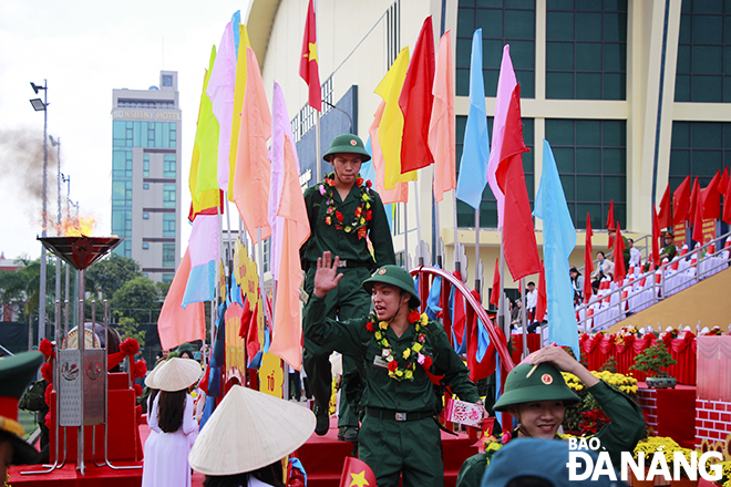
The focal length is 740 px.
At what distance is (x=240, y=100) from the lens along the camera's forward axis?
816 cm

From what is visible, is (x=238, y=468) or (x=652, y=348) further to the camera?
(x=652, y=348)

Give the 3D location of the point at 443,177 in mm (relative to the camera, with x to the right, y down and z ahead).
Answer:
(1036, -875, 9883)

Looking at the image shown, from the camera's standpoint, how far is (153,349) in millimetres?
41969

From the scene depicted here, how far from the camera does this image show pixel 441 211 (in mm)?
28156

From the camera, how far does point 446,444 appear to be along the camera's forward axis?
261 inches

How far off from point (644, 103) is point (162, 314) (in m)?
23.7

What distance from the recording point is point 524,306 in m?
7.65

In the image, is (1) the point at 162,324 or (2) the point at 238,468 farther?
(1) the point at 162,324

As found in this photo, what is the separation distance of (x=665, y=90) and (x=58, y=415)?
2620 cm

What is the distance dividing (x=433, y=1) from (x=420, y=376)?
23800mm

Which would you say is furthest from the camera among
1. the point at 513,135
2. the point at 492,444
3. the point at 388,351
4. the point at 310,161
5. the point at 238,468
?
the point at 310,161

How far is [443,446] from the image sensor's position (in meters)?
6.60

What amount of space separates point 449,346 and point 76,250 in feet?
15.0

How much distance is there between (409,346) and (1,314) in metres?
57.7

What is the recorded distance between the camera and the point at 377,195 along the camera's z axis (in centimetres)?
652

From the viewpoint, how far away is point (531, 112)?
28.5m

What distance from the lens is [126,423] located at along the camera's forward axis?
338 inches

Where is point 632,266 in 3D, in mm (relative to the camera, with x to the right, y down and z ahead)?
(8356, 709, 23266)

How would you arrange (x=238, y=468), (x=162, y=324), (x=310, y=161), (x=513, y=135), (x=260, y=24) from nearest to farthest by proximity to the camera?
1. (x=238, y=468)
2. (x=513, y=135)
3. (x=162, y=324)
4. (x=310, y=161)
5. (x=260, y=24)

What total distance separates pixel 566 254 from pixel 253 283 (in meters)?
3.34

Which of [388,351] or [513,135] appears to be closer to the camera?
[388,351]

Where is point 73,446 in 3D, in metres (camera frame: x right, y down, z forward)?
(-3.27, 2.27, 8.34)
